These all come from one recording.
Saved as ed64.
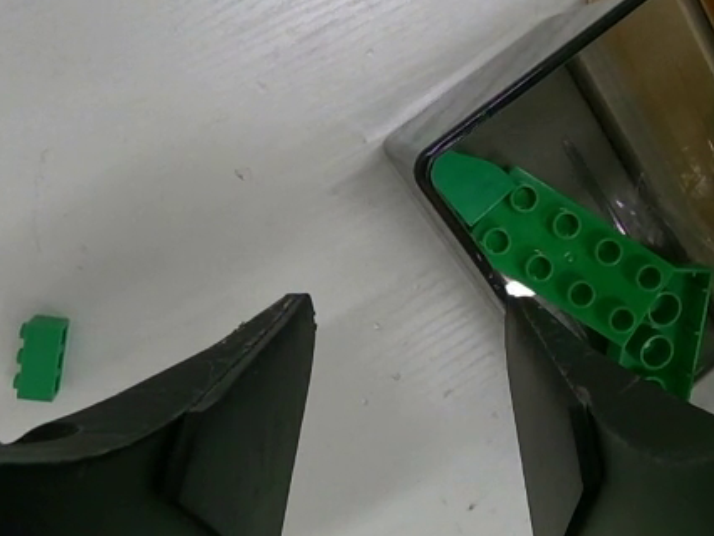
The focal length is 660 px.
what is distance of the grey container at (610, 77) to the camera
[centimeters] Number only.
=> 20.9
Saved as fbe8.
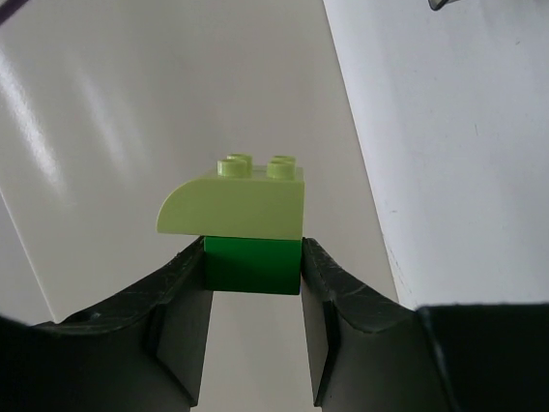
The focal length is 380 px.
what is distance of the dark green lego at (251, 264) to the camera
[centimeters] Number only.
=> 12.5
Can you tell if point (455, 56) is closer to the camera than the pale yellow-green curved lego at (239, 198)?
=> Nope
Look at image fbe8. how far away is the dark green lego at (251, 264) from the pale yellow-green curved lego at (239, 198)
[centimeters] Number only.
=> 2.2
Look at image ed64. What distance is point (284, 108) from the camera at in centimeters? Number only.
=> 19.8
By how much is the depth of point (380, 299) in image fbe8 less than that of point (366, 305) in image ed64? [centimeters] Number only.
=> 13.4
